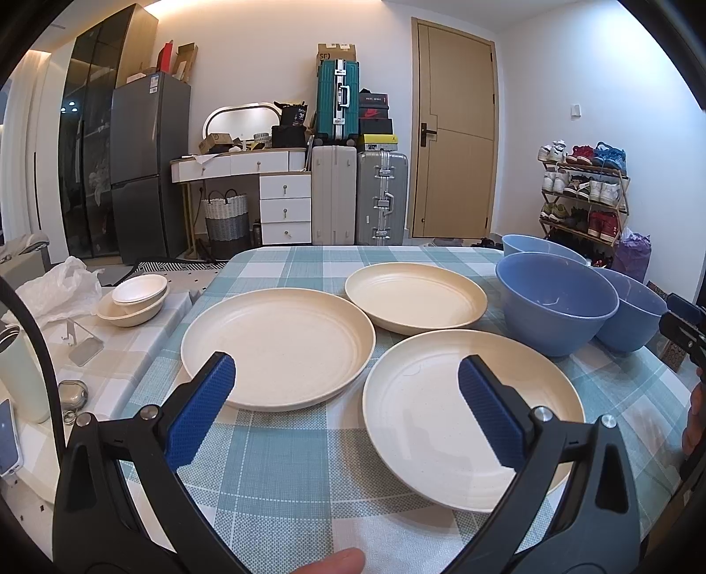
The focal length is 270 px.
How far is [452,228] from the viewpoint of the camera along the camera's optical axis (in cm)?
297.8

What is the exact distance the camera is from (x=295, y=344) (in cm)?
33.5

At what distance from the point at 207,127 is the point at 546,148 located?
10.127 ft

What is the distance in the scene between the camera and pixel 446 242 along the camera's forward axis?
288.2 cm

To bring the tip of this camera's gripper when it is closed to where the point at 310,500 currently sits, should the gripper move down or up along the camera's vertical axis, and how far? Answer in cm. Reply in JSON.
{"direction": "down", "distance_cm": 13.2}

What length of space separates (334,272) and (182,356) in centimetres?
37.6

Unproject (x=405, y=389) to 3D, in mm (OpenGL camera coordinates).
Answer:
(59, -114, -254)

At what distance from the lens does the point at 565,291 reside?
0.34 metres

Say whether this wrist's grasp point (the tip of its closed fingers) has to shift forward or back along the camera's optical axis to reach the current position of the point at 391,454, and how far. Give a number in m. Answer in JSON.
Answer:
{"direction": "forward", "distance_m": 0.045}

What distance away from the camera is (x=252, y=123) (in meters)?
2.13

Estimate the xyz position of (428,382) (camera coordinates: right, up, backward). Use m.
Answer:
(0.087, -0.112, -0.265)

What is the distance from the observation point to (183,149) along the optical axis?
2037mm

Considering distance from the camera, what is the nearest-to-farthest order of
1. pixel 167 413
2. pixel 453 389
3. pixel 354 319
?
pixel 167 413
pixel 453 389
pixel 354 319

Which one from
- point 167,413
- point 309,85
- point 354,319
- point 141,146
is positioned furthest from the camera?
point 309,85

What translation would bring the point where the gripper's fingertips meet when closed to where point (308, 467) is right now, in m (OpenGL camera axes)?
(-0.031, -0.120, -0.049)

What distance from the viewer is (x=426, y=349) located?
0.992ft

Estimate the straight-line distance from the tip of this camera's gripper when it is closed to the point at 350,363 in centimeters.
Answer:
18.5

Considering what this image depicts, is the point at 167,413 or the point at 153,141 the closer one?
the point at 167,413

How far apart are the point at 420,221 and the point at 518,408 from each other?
3008 mm

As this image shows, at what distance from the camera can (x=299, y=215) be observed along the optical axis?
6.981 ft

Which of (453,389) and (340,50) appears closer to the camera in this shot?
(453,389)

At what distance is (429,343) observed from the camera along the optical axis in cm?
30.6

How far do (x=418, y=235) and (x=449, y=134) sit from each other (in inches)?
47.93

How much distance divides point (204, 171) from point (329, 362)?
216.0cm

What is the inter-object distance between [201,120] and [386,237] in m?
2.15

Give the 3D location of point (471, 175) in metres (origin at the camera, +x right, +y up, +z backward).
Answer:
(1.436, 1.173, -2.736)

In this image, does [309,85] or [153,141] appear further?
[309,85]
